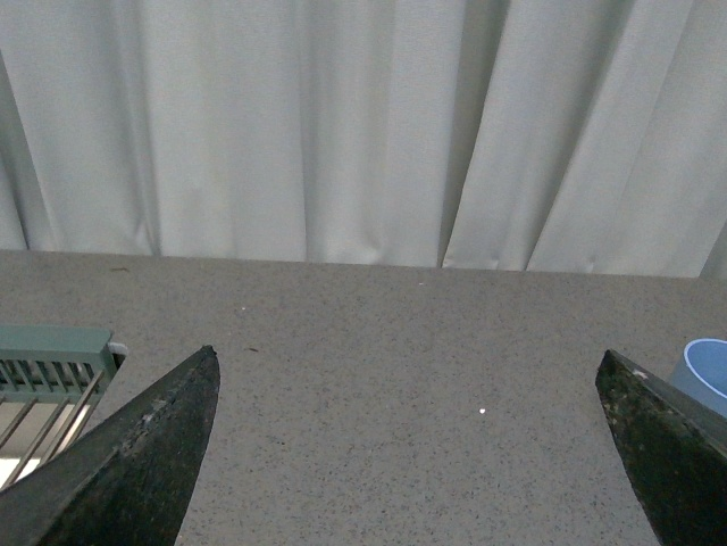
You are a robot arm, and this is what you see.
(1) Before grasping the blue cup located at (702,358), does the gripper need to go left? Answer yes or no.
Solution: no
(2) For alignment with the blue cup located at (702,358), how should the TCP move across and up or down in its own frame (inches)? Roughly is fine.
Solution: Move the gripper 11 inches to the right and 7 inches down.
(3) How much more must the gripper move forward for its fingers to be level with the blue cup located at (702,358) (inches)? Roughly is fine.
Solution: Close to 9 inches.
